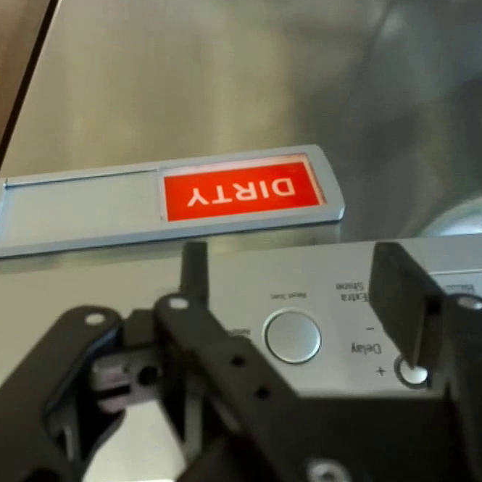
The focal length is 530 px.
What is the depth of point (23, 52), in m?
0.417
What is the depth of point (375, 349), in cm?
19.9
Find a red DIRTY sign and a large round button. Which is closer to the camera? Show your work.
Red DIRTY sign: pixel (243, 191), depth ~ 26.7 cm
Large round button: pixel (293, 336), depth ~ 20.5 cm
Compare the depths: 20.5 < 26.7
Closer to the camera: large round button
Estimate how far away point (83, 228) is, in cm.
25.3
